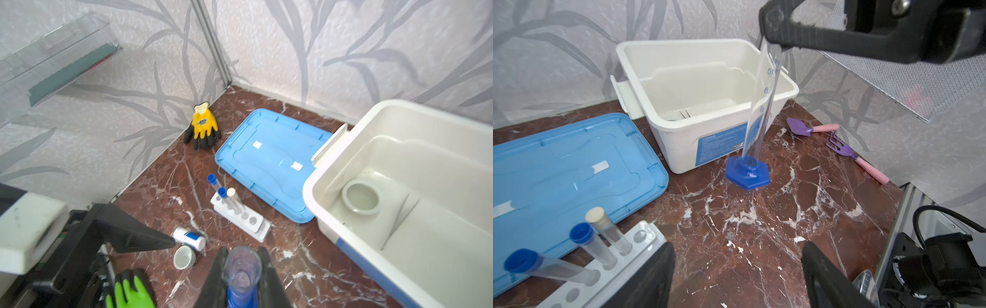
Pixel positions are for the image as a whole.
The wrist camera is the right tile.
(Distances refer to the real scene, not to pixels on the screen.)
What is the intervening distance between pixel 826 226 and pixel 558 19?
0.707 metres

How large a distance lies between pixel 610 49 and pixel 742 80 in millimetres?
348

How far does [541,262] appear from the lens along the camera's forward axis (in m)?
0.152

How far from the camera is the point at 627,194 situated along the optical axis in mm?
338

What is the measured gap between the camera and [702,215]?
0.355 meters

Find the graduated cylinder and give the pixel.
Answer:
(762, 107)

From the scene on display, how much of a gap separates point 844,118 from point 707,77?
51.1 centimetres

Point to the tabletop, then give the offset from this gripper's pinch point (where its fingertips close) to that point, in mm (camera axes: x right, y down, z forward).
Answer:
(759,226), offset (45, 96, 277)

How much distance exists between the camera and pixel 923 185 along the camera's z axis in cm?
54.8

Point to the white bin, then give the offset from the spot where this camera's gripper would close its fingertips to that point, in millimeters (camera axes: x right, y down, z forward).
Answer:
(676, 144), offset (-104, -65, 201)

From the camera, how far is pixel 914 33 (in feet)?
0.264

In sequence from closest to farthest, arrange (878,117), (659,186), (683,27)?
1. (659,186)
2. (683,27)
3. (878,117)

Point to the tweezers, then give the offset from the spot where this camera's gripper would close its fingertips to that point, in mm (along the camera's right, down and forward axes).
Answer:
(683, 113), offset (-157, -159, 404)

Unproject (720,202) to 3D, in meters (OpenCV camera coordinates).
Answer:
(-0.040, 0.102, 0.381)

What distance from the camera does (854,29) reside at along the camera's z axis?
0.368 ft

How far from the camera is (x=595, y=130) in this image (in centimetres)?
39.9

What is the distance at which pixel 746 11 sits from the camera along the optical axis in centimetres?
62.3

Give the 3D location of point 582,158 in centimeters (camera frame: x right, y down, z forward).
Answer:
(-32.5, 1.0, 35.8)

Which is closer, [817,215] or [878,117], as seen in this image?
[817,215]

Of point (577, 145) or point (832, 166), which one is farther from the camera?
point (832, 166)

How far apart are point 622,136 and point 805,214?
1.531ft
